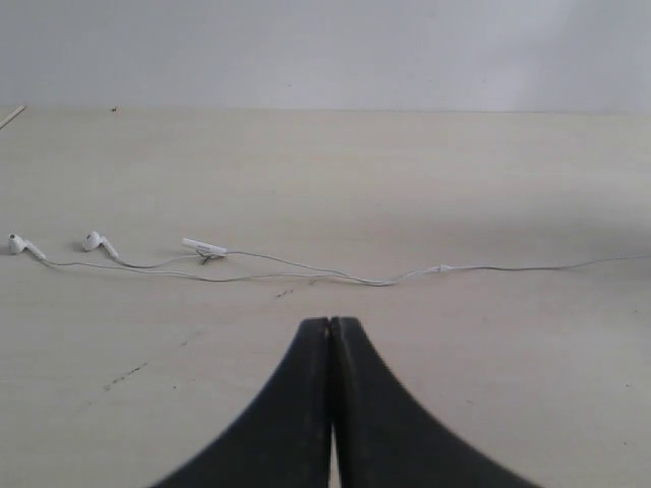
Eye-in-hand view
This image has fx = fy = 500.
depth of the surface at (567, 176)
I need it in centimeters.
The depth is 54.1 centimeters.
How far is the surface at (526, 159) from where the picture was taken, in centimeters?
Depth: 57.3 centimeters.
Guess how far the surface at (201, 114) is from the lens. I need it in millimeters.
Its depth is about 656 millimeters.
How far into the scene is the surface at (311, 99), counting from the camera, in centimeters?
Depth: 66.3 centimeters.
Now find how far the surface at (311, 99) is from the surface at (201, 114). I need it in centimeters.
It's about 14.5 centimeters.
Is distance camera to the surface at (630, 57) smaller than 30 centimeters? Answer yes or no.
No.
